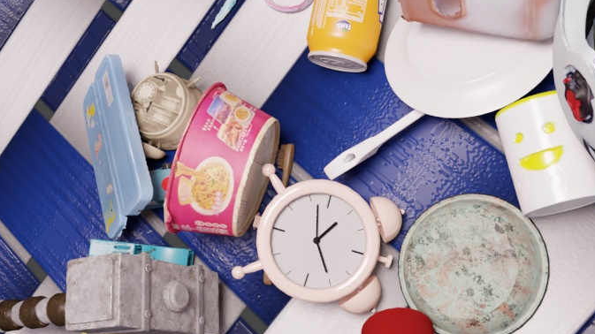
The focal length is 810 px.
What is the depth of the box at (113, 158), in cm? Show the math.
Edges: (102, 59), (136, 216)
Physical size: about 19.9 cm
Apparent size = sqrt((136 - 102)^2 + (216 - 59)^2) = 161 px
Distance from the camera = focal length * physical size / apparent size = 810 * 19.9 / 161 = 100.1 cm
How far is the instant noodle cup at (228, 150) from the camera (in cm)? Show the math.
Edges: (224, 85), (171, 232)
Physical size: about 17.5 cm
Apparent size = sqrt((224 - 171)^2 + (232 - 85)^2) = 156 px
Distance from the camera = focal length * physical size / apparent size = 810 * 17.5 / 156 = 90.9 cm
